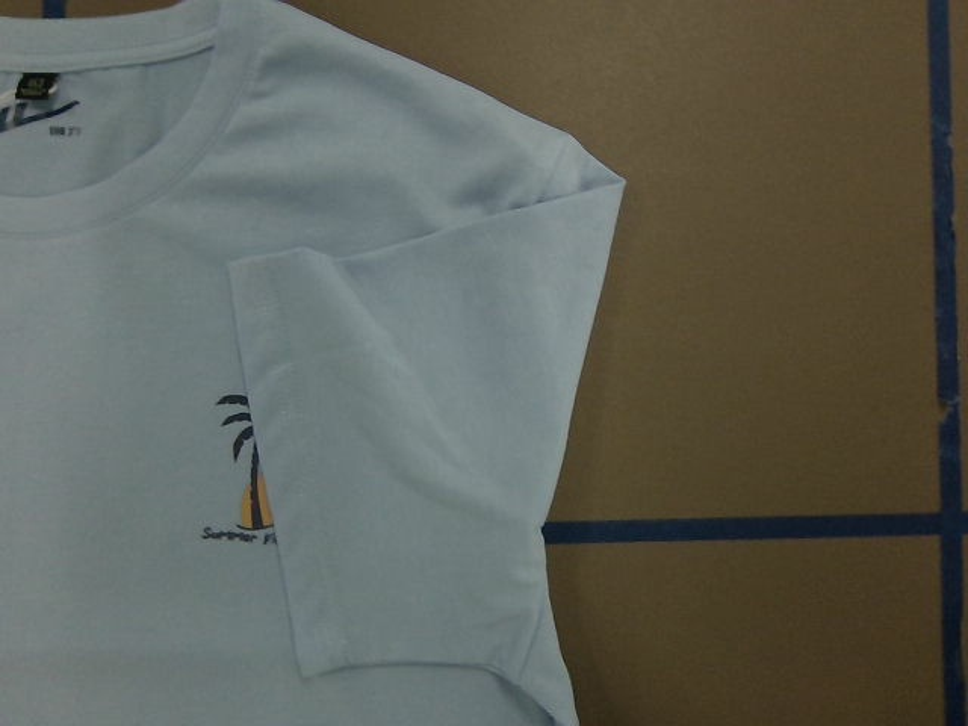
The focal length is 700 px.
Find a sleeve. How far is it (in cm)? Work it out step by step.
Pixel: (412, 366)
Edges: (250, 401), (566, 429)
Span in the image = √((566 − 250)² + (429 − 401)²) = 317 px
Physical span ≈ 13.4 cm
Distance from the camera = focal length × physical span / span in the image = 700 × 13.4 / 317 = 29.6 cm
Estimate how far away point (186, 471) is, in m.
0.295
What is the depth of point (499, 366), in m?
0.301
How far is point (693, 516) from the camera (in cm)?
30.5
